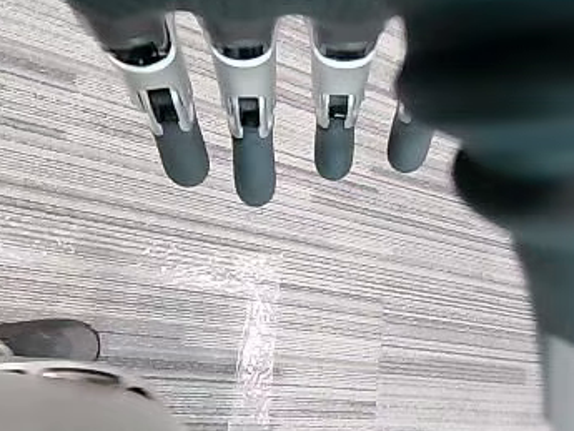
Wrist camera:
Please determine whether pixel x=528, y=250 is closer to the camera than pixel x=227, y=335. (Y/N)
Y.
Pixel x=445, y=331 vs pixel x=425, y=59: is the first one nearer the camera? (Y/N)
N.
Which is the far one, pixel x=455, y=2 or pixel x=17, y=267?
Pixel x=17, y=267 is further away.
